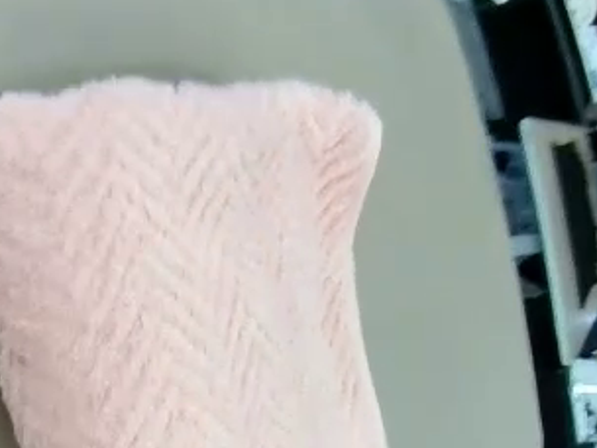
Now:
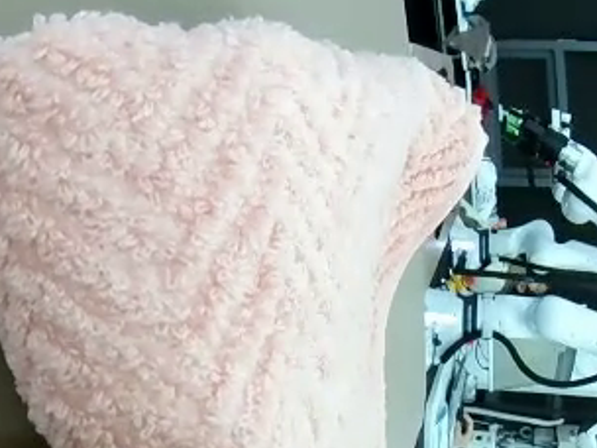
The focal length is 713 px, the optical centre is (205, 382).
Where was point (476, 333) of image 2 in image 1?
out of view
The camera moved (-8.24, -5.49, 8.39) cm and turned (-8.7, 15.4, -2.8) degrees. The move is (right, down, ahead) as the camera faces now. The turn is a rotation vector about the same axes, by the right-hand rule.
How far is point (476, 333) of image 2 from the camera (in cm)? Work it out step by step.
In image 1: out of view, so can't triangulate
Depth ≈ 175.0 cm
